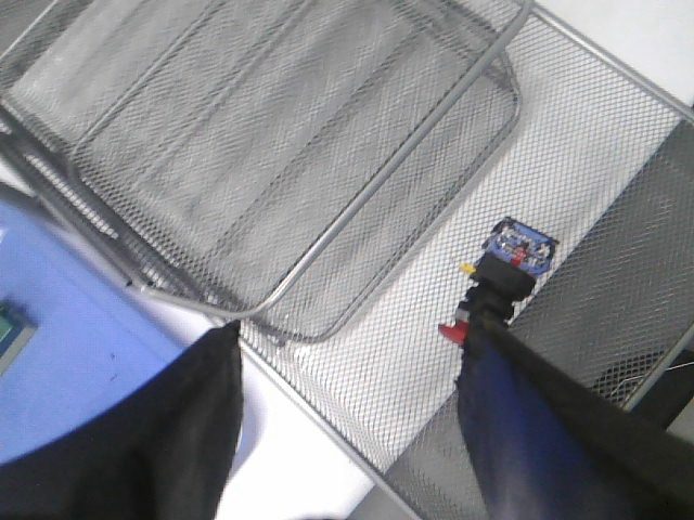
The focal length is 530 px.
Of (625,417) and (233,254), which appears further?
(233,254)

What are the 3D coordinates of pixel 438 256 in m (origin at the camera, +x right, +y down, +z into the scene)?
(0.071, 0.016, 0.415)

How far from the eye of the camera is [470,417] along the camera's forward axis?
113 millimetres

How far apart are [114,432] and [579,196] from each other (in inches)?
15.75

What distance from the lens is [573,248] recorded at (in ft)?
1.32

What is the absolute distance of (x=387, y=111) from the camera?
42.7 centimetres

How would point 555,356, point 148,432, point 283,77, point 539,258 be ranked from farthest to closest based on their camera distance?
point 283,77 → point 555,356 → point 539,258 → point 148,432

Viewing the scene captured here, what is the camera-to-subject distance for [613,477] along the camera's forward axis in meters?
0.07

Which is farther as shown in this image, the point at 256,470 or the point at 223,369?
the point at 256,470

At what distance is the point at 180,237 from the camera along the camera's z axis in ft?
1.32

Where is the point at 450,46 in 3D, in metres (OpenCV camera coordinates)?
(0.082, -0.152, 0.427)

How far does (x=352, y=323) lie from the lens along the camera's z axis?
0.42 meters

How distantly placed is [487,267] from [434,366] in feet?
0.45

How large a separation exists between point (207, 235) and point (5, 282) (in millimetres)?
187

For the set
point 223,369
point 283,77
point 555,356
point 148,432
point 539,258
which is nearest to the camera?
point 148,432

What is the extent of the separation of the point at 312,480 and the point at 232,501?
6.3 cm

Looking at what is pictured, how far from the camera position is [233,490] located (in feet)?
1.33

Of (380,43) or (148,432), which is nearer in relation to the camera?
(148,432)

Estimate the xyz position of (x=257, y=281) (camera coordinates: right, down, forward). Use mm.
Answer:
(-70, 35, 410)

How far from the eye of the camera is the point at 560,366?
1.238 ft

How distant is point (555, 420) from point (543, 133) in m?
0.38

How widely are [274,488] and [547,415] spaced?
14.59 inches

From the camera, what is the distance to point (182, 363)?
0.10 m
